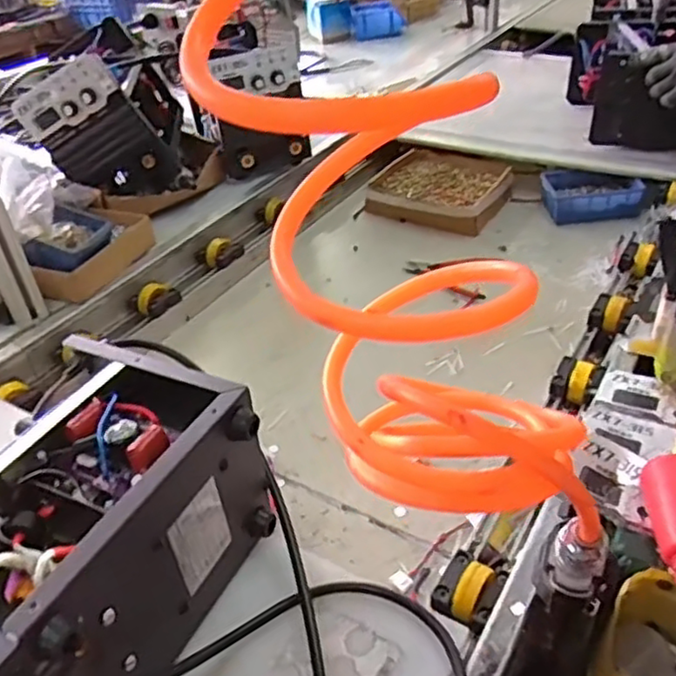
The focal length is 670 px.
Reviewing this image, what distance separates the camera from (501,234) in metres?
1.081

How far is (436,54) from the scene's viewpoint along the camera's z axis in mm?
1710

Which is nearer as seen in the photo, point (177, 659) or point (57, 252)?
point (177, 659)

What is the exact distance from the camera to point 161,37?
49.18 inches

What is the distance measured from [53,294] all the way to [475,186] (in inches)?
28.46

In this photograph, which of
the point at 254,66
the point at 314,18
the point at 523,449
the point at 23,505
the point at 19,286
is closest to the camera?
the point at 523,449

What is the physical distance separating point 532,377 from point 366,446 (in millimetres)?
614

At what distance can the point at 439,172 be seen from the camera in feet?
4.013

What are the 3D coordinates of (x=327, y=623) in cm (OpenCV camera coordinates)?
(-0.7, 21.1, 49.3)

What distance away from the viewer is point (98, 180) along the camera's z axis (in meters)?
1.006

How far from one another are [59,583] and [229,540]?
0.162 meters

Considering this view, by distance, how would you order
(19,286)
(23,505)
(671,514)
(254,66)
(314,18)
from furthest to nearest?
(314,18) → (254,66) → (19,286) → (671,514) → (23,505)

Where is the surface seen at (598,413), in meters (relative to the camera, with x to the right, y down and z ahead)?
(0.246, 0.071, 0.629)

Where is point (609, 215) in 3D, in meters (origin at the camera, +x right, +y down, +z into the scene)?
(0.444, -0.200, 1.089)

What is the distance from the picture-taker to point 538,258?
3.358ft

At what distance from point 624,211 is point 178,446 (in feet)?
2.946

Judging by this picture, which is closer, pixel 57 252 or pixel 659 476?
pixel 659 476

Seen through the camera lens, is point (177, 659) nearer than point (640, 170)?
Yes

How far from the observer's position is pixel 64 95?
93.4cm

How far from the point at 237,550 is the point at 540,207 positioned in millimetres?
838

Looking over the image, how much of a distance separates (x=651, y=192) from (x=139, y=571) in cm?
98.2

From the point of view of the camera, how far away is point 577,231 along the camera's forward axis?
108.3cm

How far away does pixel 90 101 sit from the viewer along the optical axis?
0.934 m
